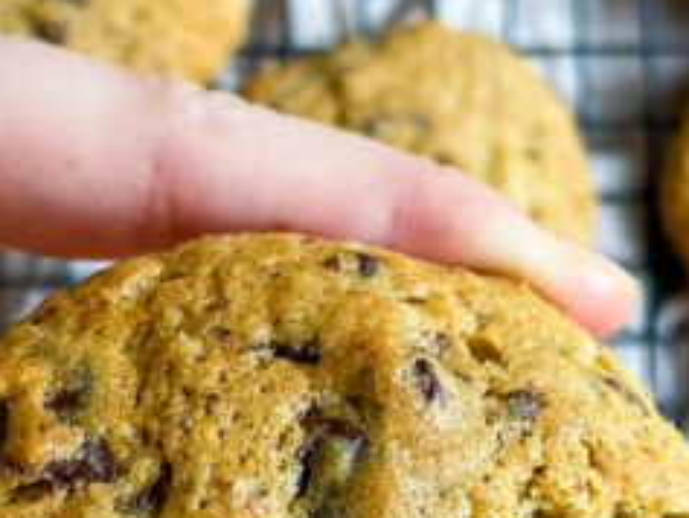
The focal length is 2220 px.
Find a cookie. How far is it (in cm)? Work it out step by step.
Pixel: (449, 112)
Edges: (277, 65), (585, 167)
Size in pixels = sqrt((585 - 277)**2 + (167 - 65)**2) = 324 px
Actual size ~ 6.3 cm
Depth = focal length * actual size / size in pixels = 2220 * 6.3 / 324 = 43.2 cm
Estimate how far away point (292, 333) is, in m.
0.287
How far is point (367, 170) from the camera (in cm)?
32.6
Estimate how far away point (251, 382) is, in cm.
28.4
